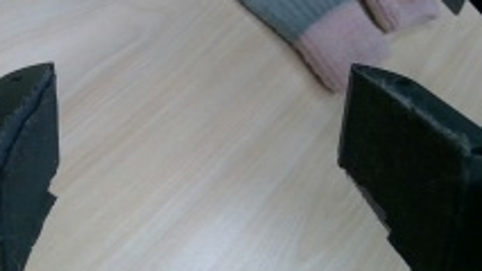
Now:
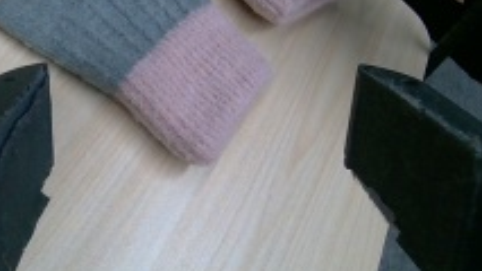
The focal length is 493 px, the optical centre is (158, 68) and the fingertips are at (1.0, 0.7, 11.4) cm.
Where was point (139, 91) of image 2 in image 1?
[312, 42]
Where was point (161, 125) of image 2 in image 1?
[323, 64]
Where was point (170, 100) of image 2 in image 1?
[329, 51]
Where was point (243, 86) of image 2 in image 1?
[373, 52]
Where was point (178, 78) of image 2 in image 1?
[334, 40]
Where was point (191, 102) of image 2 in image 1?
[341, 55]
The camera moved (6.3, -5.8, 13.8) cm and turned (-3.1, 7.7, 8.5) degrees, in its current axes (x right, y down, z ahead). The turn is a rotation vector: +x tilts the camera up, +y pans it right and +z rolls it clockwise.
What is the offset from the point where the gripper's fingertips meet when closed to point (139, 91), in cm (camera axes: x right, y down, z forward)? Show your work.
Same point in image 1: (312, 42)
Lens distortion: small
With the camera's turn undone = (312, 42) rotated by (3.1, -7.7, -8.5) degrees = (235, -1)
Disparity in x = 235 - 139 = 96 px
Pixels from centre = 235 - 158 = 77 px
Depth = (focal length · move right - pixels from centre · move ahead) / disparity = (493 · 6.3 - 77 · 13.8) / 96 = (3105.9 - 1062.6) / 96 = 2043.3 / 96 = 21.3 cm
Right of the camera = (x - centre x) · depth / focal length = (139 - 158) · 21.3 / 493 = -0.8 cm
Down from the camera = (y - centre y) · depth / focal length = (91 - 68) · 21.3 / 493 = 1.0 cm
Offset = (right, down, depth) - fingertips = (-0.8, 1.0, 21.3) - (1.0, 0.7, 11.4) = (-1.8, 0.3, 9.9) cm
Would the fingertips close on that exact spot? no
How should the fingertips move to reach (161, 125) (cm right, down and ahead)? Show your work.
Same point in image 1: (323, 64)
Lens distortion: small
With the camera's turn undone = (323, 64) rotated by (3.1, -7.7, -8.5) degrees = (248, 19)
Disparity in y = 19 - 125 = -106 px
Pixels from centre = 19 - 68 = -49 px
Depth = (focal length · move down - pixels from centre · move ahead) / disparity = (493 · (-5.8) - (-49) · 13.8) / (-106) = (-2859.4 - (-676.2)) / (-106) = -2183.2 / (-106) = 20.6 cm
Right of the camera = (x - centre x) · depth / focal length = (161 - 158) · 20.6 / 493 = 0.1 cm
Down from the camera = (y - centre y) · depth / focal length = (125 - 68) · 20.6 / 493 = 2.4 cm
Offset = (right, down, depth) - fingertips = (0.1, 2.4, 20.6) - (1.0, 0.7, 11.4) = (-0.9, 1.7, 9.2) cm
Would the fingertips close on that exact spot? no
